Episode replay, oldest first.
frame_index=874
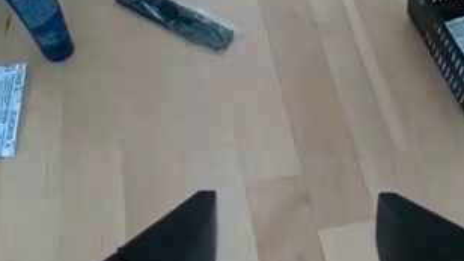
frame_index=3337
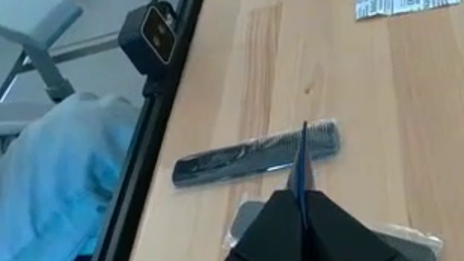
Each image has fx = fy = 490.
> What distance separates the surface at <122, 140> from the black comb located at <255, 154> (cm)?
roughly 25.4cm
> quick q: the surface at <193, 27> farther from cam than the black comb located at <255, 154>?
yes
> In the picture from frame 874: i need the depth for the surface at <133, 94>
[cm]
42.8cm.
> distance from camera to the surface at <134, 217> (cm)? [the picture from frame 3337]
Roughly 36.7cm from the viewpoint.
